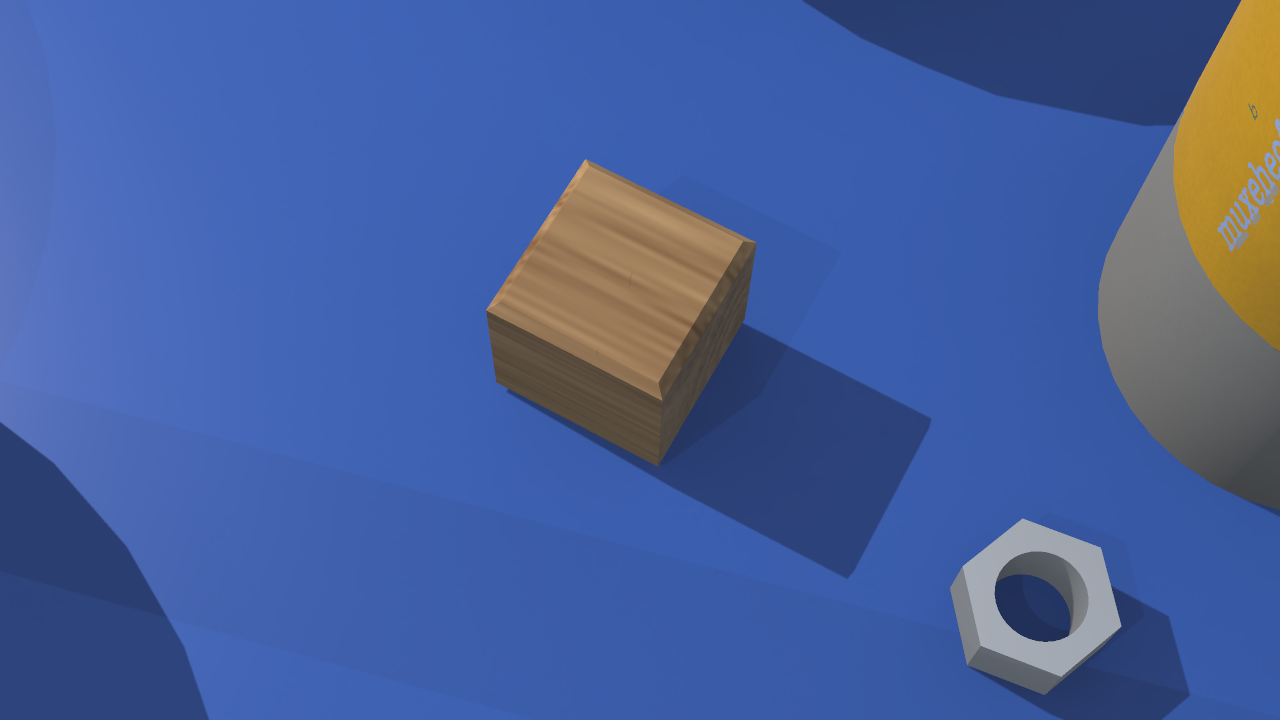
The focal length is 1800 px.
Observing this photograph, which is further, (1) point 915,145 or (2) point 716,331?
(1) point 915,145

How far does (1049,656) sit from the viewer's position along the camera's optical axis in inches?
9.35

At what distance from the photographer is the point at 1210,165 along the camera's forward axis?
219 millimetres

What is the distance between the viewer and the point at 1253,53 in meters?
0.204

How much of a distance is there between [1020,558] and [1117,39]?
9.4cm

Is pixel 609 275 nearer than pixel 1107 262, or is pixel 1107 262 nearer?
pixel 609 275

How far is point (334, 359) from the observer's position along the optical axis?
0.265 metres

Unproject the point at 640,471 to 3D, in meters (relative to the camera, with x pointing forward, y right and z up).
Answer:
(0.258, 0.000, -0.016)

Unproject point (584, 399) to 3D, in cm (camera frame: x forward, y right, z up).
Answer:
(24.9, -0.8, -0.5)

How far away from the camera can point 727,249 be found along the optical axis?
0.243m

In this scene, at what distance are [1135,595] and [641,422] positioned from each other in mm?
74

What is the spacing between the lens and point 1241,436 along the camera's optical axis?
9.61 inches

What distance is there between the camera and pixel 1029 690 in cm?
24.6

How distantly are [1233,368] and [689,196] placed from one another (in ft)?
0.283

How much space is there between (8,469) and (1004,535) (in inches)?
5.54

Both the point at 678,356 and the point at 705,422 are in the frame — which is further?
the point at 705,422

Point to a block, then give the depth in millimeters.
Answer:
[620, 310], 239 millimeters

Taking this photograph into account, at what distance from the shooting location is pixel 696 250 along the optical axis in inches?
9.56
